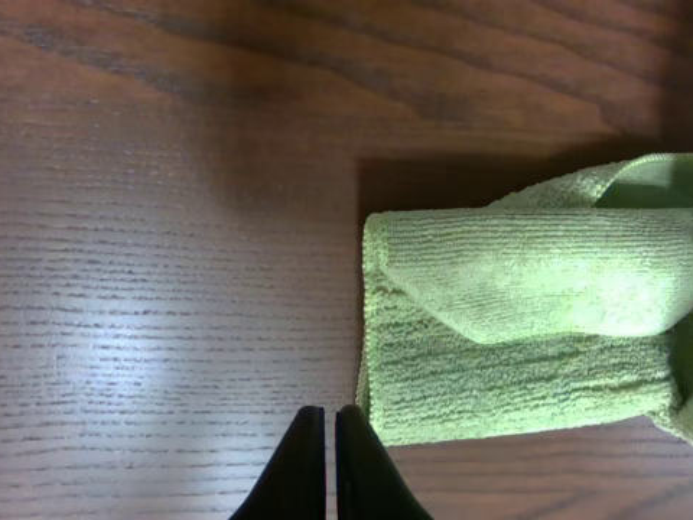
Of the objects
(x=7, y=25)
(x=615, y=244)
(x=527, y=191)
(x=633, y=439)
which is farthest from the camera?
(x=633, y=439)

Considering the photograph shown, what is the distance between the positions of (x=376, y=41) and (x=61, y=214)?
0.406ft

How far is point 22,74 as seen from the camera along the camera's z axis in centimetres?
14.0

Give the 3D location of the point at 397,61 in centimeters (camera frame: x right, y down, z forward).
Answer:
(1.8, -7.1, 16.9)

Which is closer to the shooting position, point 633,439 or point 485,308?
point 485,308

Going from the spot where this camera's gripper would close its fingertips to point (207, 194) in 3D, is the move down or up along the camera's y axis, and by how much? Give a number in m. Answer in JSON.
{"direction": "up", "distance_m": 0.057}

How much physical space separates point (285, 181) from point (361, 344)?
7.4cm

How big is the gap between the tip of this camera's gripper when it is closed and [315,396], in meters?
0.10

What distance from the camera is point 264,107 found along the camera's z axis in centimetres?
16.1

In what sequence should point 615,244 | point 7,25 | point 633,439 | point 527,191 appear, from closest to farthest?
point 7,25 < point 615,244 < point 527,191 < point 633,439

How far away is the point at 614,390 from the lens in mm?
199

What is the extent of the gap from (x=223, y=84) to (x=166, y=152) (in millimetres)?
30

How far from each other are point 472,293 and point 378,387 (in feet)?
0.17

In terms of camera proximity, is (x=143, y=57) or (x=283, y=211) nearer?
(x=143, y=57)

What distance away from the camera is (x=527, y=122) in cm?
18.8

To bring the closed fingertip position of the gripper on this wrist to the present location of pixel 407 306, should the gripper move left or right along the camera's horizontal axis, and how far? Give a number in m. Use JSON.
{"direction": "right", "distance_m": 0.029}

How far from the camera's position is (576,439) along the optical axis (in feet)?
0.79

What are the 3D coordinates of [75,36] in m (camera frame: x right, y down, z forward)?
(-0.085, -0.070, 0.142)

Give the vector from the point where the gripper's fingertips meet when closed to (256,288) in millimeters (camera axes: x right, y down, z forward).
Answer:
(-29, -23, 82)

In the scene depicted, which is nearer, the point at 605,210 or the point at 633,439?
the point at 605,210

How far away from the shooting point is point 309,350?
189 mm

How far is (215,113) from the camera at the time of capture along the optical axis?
15.8cm

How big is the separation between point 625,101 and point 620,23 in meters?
0.03

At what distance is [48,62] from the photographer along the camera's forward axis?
14.1 cm

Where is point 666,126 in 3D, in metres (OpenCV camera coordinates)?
(0.136, -0.057, 0.204)

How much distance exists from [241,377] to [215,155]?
8.7 centimetres

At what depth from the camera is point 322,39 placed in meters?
0.16
